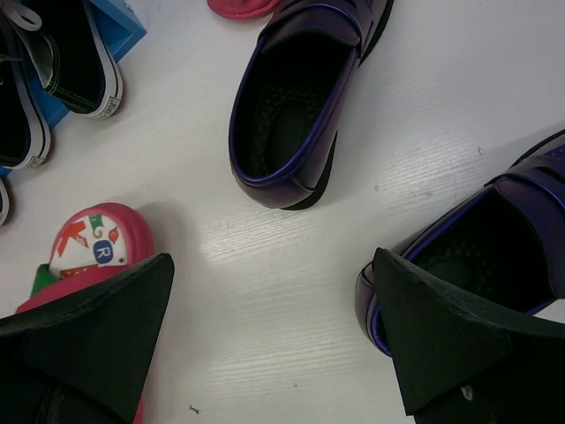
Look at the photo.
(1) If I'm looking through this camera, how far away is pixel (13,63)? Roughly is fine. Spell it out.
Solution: Forty centimetres.
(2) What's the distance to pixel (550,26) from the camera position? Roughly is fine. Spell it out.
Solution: Twenty-nine centimetres.
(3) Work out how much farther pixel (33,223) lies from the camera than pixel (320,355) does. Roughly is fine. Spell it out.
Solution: Ten centimetres.
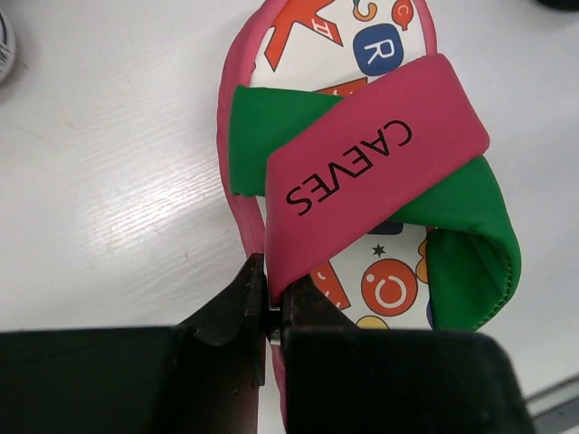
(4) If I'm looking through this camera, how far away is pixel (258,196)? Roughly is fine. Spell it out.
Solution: Fifteen centimetres.
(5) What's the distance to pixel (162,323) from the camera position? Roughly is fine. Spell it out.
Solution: Twenty-two centimetres.
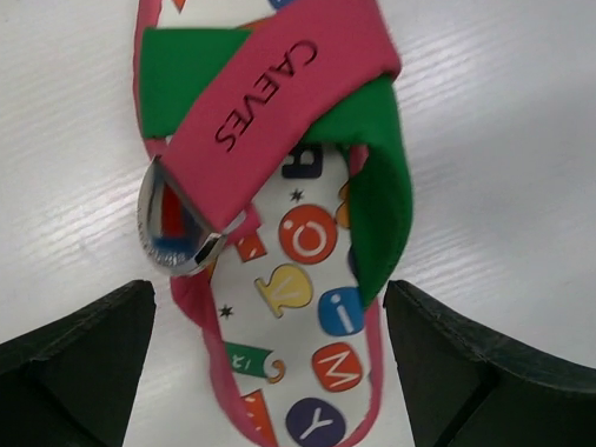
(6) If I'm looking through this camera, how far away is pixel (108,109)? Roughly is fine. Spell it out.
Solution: Twenty-three centimetres.
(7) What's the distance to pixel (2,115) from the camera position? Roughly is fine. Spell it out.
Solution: Twenty-three centimetres.
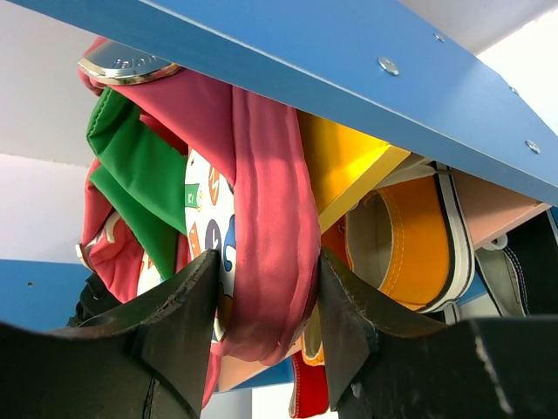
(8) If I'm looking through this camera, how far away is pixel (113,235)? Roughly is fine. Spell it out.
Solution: Twenty-six centimetres.
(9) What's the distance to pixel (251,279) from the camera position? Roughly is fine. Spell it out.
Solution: Ten centimetres.
